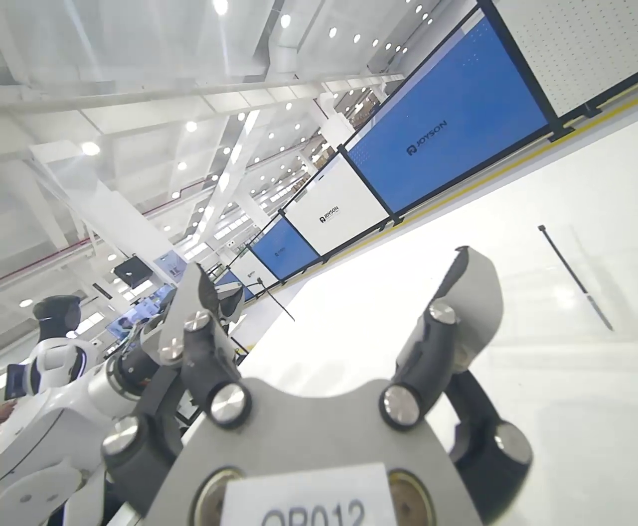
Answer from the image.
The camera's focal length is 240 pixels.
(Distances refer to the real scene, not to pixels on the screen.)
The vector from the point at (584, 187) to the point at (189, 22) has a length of 562.3 centimeters.
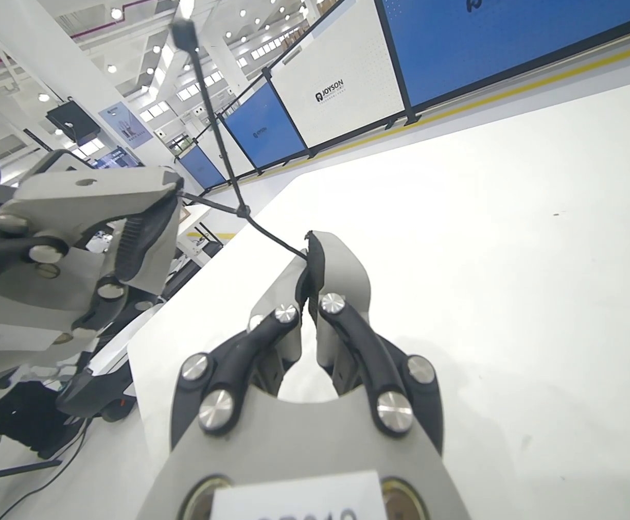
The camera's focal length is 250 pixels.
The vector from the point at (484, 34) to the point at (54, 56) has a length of 485.5 centimeters.
